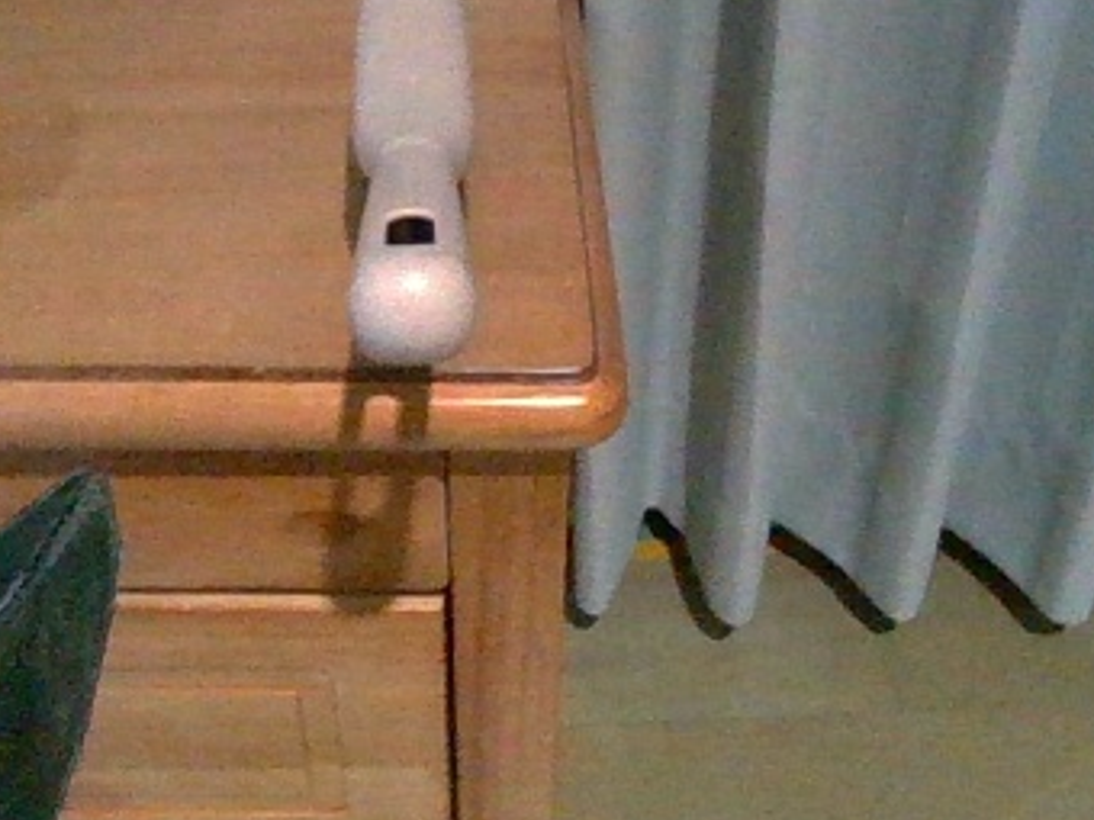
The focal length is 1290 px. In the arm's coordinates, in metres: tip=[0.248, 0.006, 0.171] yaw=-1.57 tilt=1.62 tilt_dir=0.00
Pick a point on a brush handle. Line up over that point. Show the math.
Brush handle: at (407, 159)
Where the gripper would land: below the image
Offset right in the image ≈ -0.041 m
Offset up in the image ≈ 0.226 m
Image right, in the arm's axes = (cos(yaw), sin(yaw)) = (cos(-1.57), sin(-1.57)) = (0.001, -1.000)
Image up, in the arm's axes = (-sin(yaw), cos(yaw)) = (1.000, 0.001)
Move = offset right * image right + offset up * image up = -0.041 * (0.001, -1.000) + 0.226 * (1.000, 0.001) = (0.226, 0.041) m
Goal = tip + move = (0.248, 0.006) + (0.226, 0.041) = (0.474, 0.047) m
Length of the move = sqrt(0.226^2 + 0.041^2) = 0.230 m
Lined up to begin with (within 0.02 m)? 0.230 >= 0.02, so no
